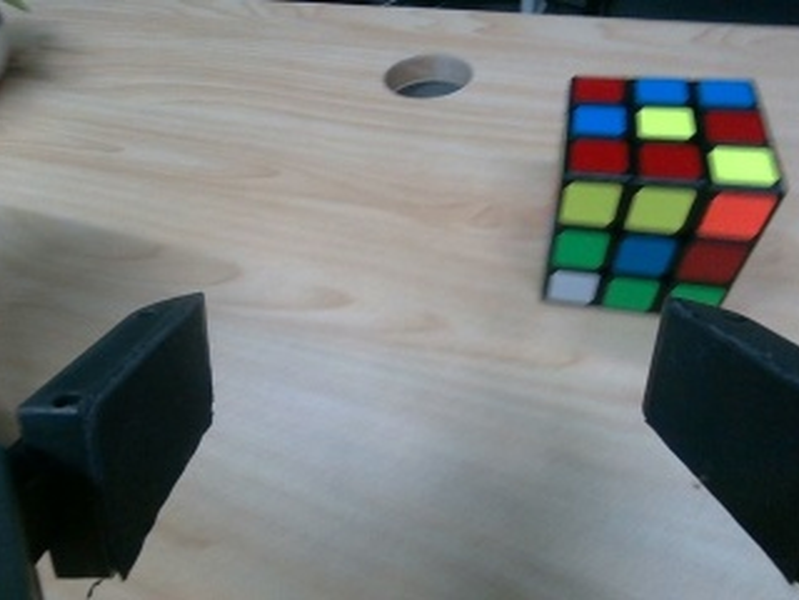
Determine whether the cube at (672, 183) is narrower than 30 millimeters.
no
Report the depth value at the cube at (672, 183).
14.9 centimeters
